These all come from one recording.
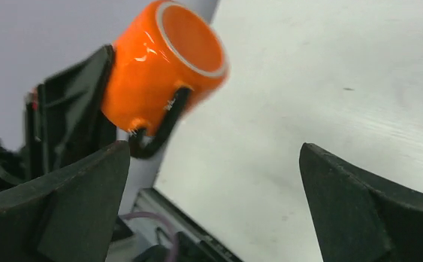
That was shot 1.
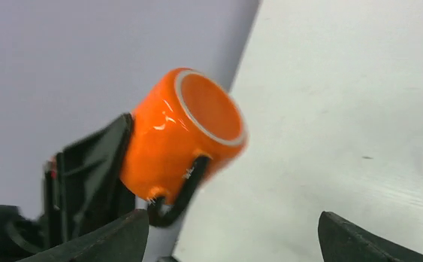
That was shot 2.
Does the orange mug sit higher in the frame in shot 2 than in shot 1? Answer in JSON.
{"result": "no"}
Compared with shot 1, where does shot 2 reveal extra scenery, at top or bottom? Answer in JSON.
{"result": "top"}
